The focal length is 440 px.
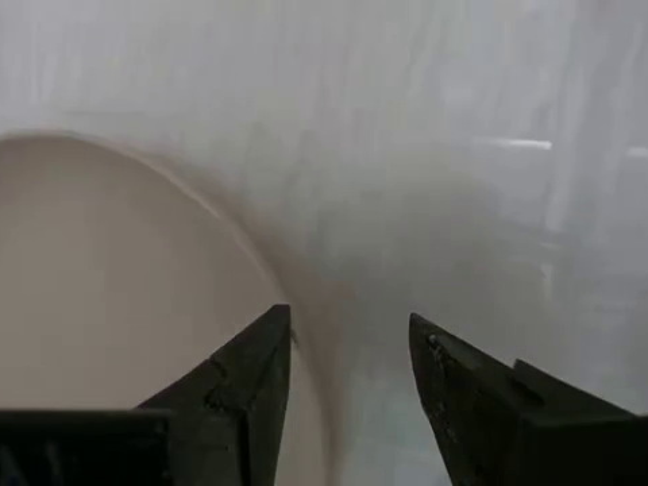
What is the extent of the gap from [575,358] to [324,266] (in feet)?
0.247

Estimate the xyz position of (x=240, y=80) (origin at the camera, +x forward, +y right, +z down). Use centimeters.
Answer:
(14.5, -2.8, -5.4)

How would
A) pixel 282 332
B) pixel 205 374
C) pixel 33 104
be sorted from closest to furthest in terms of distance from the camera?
pixel 205 374
pixel 282 332
pixel 33 104

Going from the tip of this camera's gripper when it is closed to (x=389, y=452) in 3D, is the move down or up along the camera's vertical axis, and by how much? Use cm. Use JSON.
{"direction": "down", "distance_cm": 4.7}

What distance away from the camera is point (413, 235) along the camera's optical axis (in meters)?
0.133

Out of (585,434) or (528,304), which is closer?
(585,434)

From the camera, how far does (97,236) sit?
15.4 cm

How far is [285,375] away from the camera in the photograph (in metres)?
0.092

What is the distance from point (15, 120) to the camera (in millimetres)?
170

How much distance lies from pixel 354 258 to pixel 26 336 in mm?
133

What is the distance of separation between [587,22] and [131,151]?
0.467 ft

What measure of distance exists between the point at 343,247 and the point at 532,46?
7.7 centimetres

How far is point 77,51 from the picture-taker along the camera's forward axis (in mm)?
161

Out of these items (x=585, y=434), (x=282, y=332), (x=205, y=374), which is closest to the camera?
(x=585, y=434)

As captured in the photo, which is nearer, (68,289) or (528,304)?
(528,304)

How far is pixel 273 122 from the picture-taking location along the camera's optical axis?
5.62 inches

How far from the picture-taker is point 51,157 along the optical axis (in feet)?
0.498

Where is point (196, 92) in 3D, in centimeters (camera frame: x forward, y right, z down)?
(14.9, -4.4, -5.2)

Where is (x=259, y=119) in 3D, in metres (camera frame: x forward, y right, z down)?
(0.144, -0.021, -0.041)

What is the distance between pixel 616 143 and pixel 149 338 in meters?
0.155

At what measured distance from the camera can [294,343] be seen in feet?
0.461

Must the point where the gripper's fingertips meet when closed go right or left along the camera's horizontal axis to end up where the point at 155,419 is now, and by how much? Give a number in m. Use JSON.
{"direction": "left", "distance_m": 0.019}

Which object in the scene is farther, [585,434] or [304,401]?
[304,401]

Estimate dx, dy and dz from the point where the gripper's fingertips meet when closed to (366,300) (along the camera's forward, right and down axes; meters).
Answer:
(0.028, 0.008, -0.001)

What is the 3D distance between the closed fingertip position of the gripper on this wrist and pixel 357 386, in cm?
4.0

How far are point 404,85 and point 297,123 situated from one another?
0.035 meters

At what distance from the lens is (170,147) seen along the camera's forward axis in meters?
0.153
